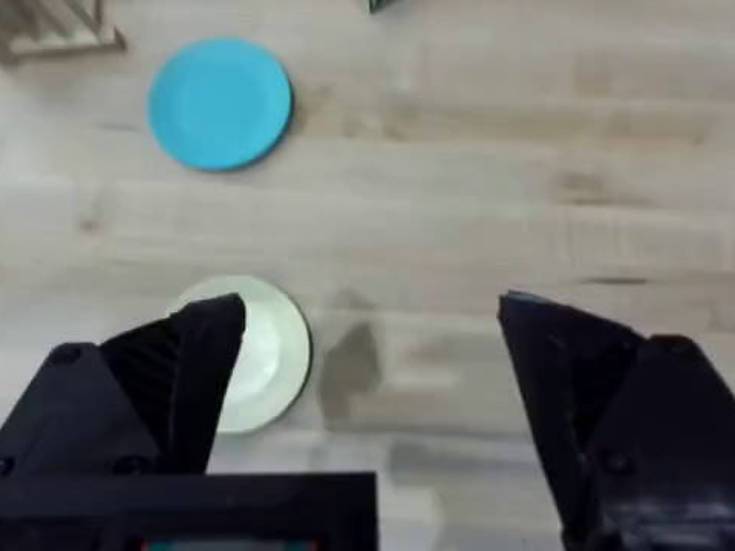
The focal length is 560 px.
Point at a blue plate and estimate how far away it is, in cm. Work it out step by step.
Position in the image: (219, 101)
Opposite edges: (149, 104), (291, 104)
Apparent span = 291 − 149 = 142 px
Actual span ≈ 11.4 cm
Distance from the camera = focal length × actual span / apparent span = 560 × 11.4 / 142 = 45.0 cm
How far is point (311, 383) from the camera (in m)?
0.409
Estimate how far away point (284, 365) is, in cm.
41.1
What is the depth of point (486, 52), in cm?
45.4
